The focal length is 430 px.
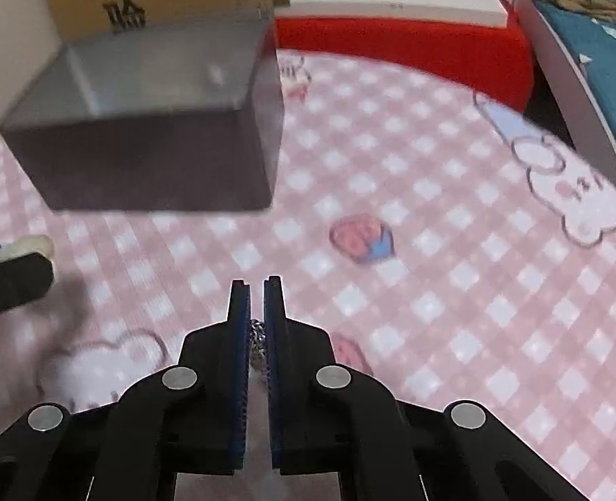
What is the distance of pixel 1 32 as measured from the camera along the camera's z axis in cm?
63.4

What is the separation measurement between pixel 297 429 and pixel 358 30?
3.882 ft

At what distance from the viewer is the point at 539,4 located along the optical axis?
3.223 ft

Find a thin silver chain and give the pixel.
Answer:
(258, 342)

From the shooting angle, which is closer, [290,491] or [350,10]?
[290,491]

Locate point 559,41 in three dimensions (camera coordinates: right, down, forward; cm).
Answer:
(68.5, -50.9, 88.2)

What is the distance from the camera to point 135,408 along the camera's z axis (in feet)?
0.228

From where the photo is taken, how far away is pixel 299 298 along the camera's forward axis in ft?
0.618

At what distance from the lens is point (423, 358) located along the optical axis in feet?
0.550

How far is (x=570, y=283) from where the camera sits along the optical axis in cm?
17.9

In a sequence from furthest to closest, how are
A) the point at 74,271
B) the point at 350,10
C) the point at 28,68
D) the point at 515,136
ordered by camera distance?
the point at 350,10
the point at 28,68
the point at 515,136
the point at 74,271

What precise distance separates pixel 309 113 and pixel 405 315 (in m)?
0.147

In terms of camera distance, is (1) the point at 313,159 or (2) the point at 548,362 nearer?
(2) the point at 548,362

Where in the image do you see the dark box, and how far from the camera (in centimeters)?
(151, 121), 16.9 centimeters

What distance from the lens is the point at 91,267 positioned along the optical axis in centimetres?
20.4

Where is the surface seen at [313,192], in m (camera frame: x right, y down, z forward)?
(0.003, -0.030, 0.224)

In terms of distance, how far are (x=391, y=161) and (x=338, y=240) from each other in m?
0.062

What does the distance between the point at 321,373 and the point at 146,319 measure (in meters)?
0.128

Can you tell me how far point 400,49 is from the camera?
109.0 cm
